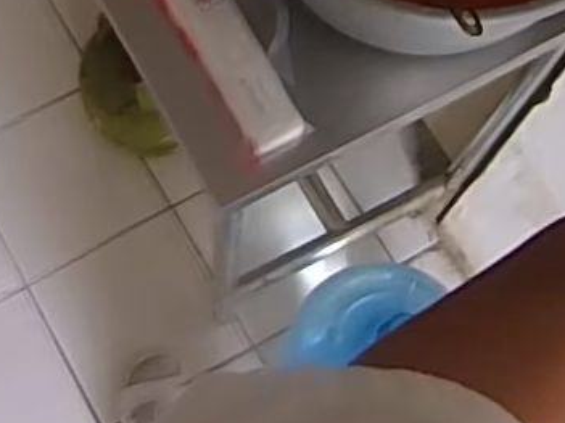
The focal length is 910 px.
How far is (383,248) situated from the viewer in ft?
5.533

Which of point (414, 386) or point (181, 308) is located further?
point (181, 308)

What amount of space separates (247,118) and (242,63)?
0.178 feet

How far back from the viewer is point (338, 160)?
1715mm

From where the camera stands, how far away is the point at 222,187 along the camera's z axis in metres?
0.900

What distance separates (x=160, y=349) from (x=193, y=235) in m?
0.227

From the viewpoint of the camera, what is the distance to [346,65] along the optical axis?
92.8cm

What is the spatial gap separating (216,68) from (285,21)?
0.086 meters

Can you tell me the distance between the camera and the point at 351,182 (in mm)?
1740

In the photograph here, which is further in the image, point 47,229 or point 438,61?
point 47,229

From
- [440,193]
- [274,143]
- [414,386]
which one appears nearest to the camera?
[414,386]

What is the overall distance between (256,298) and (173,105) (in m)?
0.803

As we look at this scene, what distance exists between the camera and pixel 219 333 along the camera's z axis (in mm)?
1726

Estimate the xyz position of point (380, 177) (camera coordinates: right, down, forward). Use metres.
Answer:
(0.186, -0.064, 1.754)

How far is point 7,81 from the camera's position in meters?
1.864

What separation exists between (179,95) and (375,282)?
0.533 metres

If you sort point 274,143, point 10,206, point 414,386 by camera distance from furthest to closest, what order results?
point 10,206 > point 274,143 > point 414,386

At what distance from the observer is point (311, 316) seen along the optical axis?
1.333m

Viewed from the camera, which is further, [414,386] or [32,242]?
[32,242]

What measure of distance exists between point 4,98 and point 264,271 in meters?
0.738

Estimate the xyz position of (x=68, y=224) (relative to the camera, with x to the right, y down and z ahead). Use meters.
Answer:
(-0.455, 0.028, 1.918)

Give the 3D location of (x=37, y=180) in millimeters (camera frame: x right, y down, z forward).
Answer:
(-513, -64, 1886)

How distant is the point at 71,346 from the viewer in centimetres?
170.8
